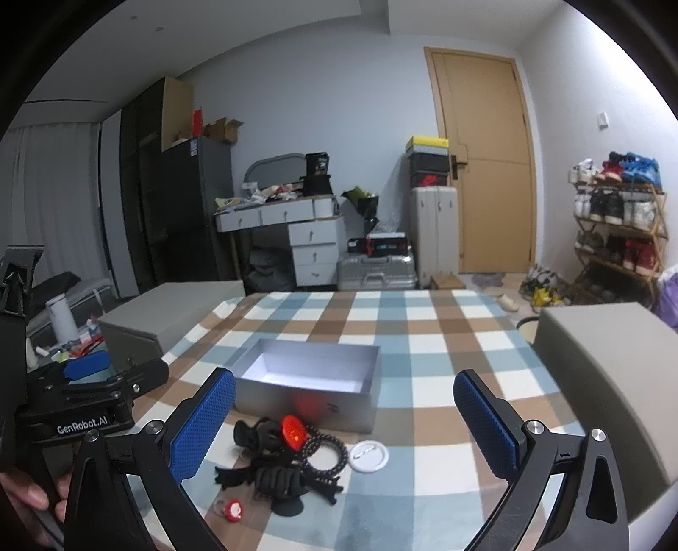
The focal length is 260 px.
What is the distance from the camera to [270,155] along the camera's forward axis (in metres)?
2.04

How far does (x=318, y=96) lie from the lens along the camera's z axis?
70.24 inches

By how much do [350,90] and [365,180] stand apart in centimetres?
85.1

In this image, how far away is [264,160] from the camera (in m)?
2.01

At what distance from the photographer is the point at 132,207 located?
76.27 inches

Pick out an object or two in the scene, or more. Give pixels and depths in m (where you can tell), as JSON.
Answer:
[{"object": "tangled clips", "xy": [279, 461], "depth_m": 0.218}, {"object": "box", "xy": [309, 388]}]

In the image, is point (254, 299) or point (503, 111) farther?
point (503, 111)

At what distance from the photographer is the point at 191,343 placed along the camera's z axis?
49.4 cm

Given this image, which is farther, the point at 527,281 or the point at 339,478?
the point at 527,281

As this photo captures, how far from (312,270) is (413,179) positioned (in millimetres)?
1008

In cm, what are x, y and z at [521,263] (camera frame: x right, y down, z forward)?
(163.9, -29.1, 203.8)

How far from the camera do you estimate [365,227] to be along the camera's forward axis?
2004 millimetres

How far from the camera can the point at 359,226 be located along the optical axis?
2.10 meters

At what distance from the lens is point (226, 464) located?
225 millimetres

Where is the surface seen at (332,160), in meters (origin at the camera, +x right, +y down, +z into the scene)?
(-0.119, -1.123, 1.994)

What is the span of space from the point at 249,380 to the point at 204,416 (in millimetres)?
218

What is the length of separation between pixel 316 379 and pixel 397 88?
2.33 m

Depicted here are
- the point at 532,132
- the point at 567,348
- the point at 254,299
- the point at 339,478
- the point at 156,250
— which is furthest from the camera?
the point at 156,250
